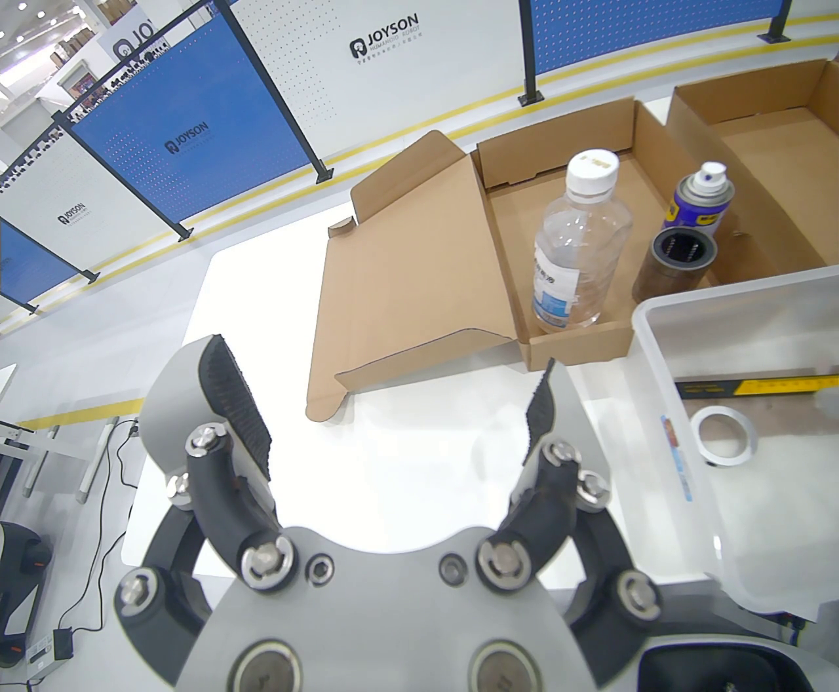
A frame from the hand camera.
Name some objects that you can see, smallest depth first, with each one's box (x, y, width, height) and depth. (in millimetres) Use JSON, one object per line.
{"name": "clear plastic bottle", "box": [533, 149, 100, 183], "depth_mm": 226}
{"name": "blue spray can", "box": [662, 162, 73, 74], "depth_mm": 250}
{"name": "dark cylindrical can", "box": [632, 227, 85, 76], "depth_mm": 274}
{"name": "open cardboard box", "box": [307, 99, 506, 322], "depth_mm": 386}

